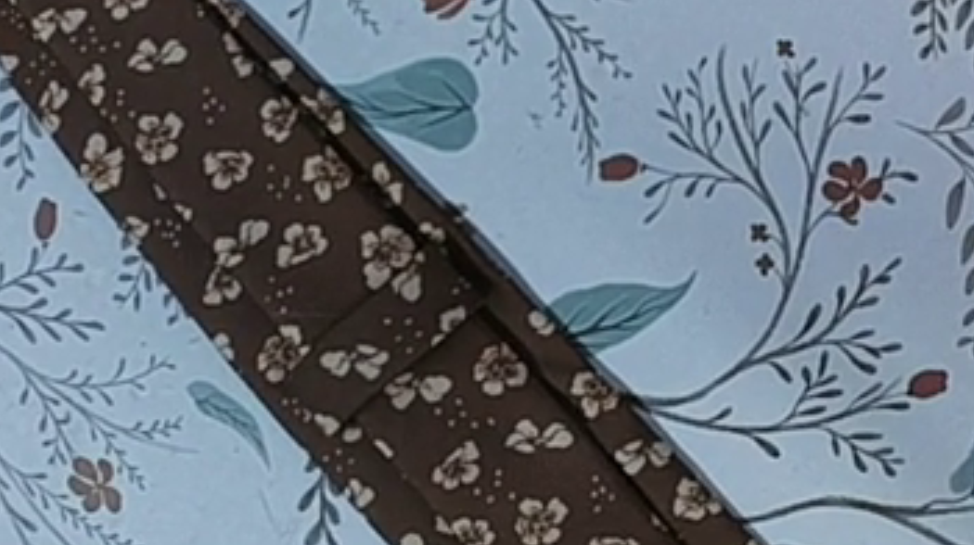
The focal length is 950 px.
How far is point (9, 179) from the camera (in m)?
0.205
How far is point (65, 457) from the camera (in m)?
0.201
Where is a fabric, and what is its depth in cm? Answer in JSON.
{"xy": [505, 465], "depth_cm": 19.1}
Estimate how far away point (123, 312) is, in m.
0.202
